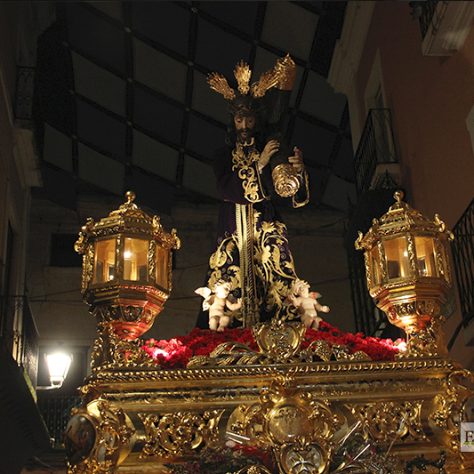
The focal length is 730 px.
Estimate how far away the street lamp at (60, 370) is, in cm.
780.1
